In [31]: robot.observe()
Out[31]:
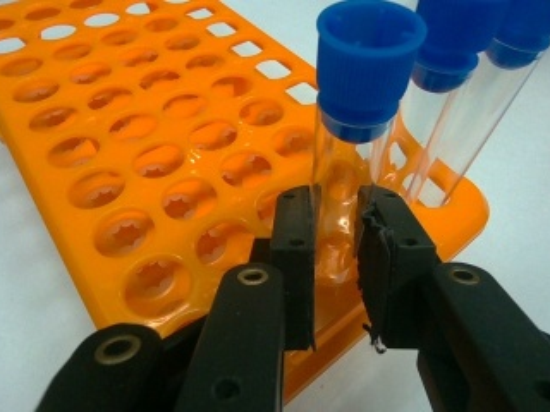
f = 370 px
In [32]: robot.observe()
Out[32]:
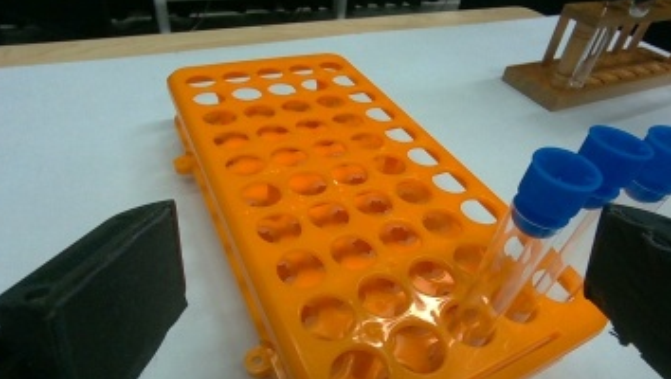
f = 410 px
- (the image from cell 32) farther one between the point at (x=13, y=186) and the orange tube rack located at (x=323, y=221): the point at (x=13, y=186)
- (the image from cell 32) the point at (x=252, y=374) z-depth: 158 millimeters
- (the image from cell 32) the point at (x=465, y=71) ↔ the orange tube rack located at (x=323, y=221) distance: 315 millimeters
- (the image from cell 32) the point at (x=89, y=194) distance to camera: 239 millimeters
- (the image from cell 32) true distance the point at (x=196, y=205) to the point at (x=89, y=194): 61 millimeters
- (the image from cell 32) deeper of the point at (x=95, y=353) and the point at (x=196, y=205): the point at (x=196, y=205)
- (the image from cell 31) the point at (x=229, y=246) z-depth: 117 millimeters
